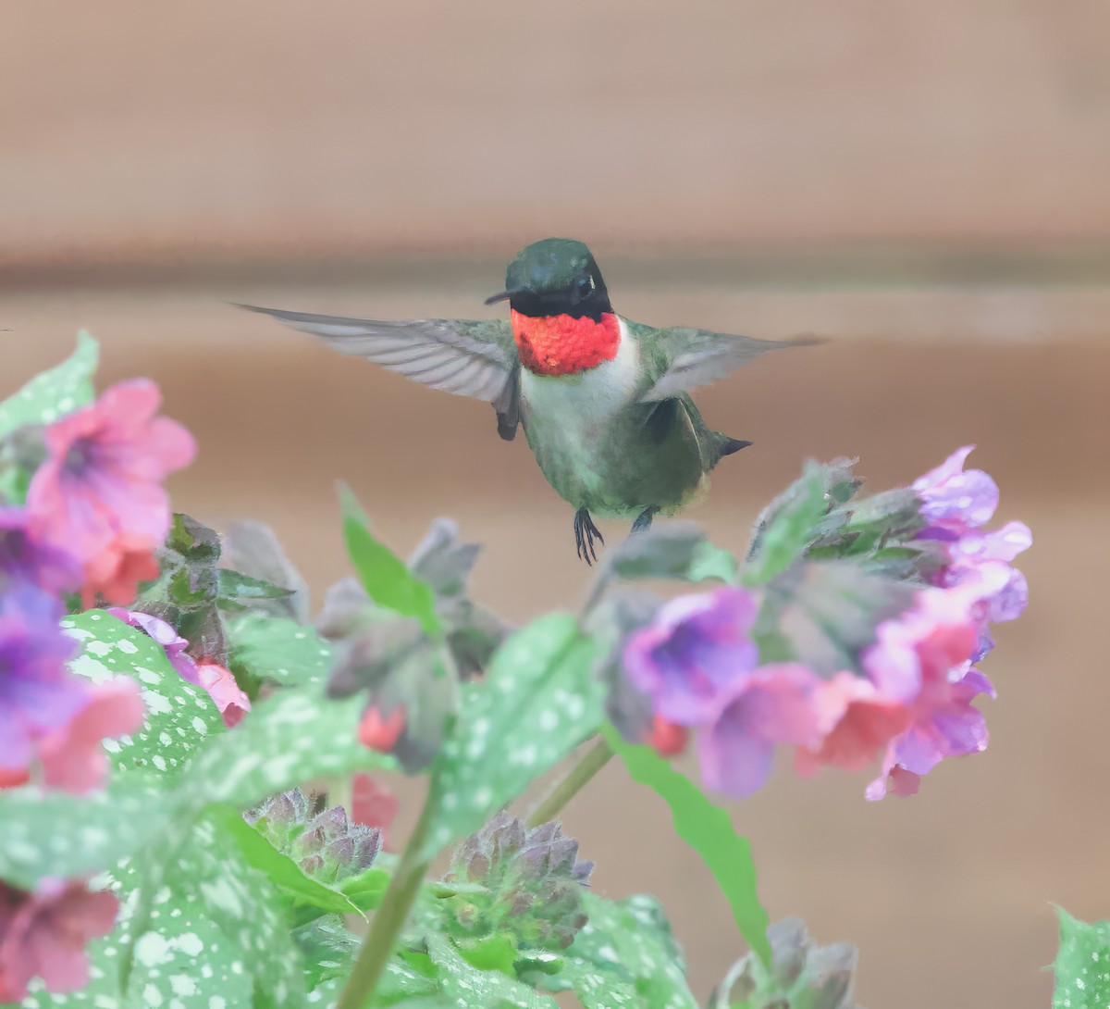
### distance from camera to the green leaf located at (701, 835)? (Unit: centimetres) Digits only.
24.9

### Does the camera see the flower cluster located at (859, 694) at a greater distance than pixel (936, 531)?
No

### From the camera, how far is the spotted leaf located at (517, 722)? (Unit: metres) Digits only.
0.219

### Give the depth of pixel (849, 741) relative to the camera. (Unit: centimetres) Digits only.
22.9

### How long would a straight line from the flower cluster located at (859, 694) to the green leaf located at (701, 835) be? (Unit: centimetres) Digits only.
3.9

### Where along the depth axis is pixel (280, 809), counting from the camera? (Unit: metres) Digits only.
0.317

